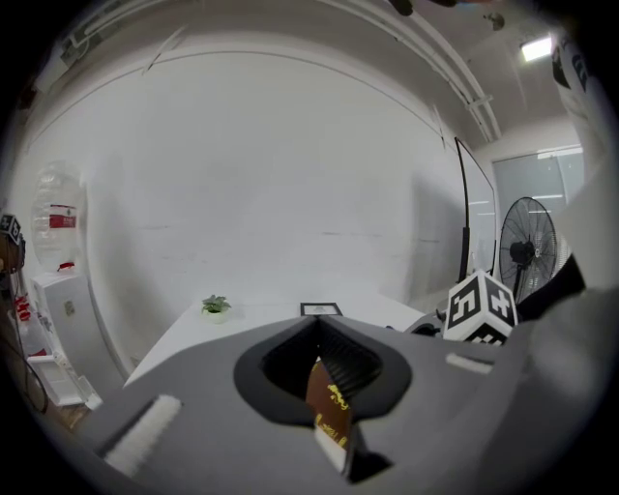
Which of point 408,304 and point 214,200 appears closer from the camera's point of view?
point 214,200

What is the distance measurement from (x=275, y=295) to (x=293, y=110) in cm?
84.6

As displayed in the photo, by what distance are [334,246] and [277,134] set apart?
551mm

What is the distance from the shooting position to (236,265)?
523 mm

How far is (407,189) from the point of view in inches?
30.18

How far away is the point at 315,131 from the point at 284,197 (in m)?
0.36

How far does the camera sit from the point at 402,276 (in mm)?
800

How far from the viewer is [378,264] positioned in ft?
2.39

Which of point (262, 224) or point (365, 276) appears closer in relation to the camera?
point (262, 224)

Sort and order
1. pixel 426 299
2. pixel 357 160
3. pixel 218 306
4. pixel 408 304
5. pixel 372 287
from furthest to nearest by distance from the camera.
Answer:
1. pixel 426 299
2. pixel 408 304
3. pixel 372 287
4. pixel 357 160
5. pixel 218 306

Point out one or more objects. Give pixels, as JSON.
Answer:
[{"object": "standing fan", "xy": [527, 252]}, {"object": "book", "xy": [329, 398]}]

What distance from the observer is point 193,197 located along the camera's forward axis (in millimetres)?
455

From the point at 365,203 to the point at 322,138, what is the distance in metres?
0.37

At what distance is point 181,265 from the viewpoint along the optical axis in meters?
0.45

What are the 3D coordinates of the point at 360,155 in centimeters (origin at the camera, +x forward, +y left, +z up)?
(64.9, -24.8, 46.1)

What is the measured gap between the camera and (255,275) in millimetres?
547

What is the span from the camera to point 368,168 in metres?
0.67

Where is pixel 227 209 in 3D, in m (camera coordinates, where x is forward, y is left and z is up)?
(0.499, 0.317, 0.138)
